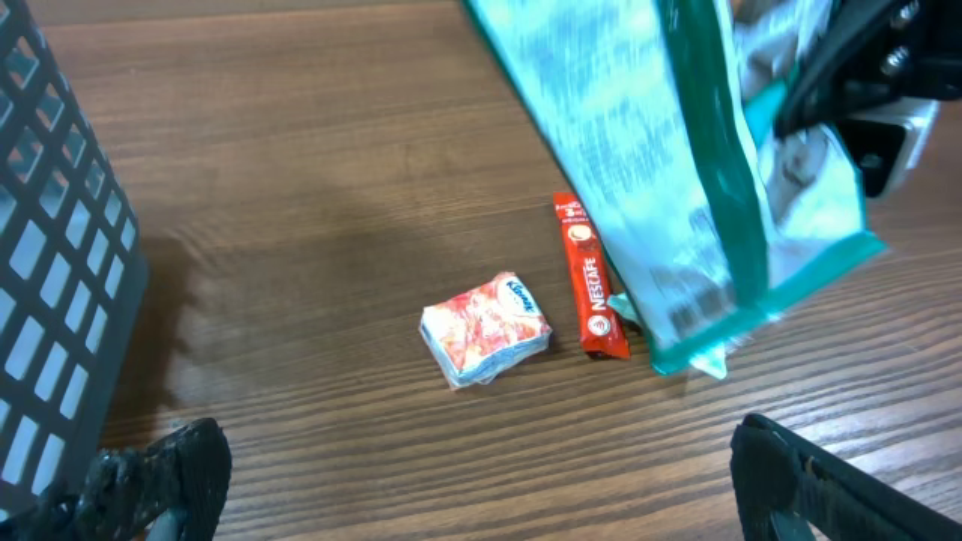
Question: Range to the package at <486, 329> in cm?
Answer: 30.3

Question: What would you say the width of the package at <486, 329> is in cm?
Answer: 7.1

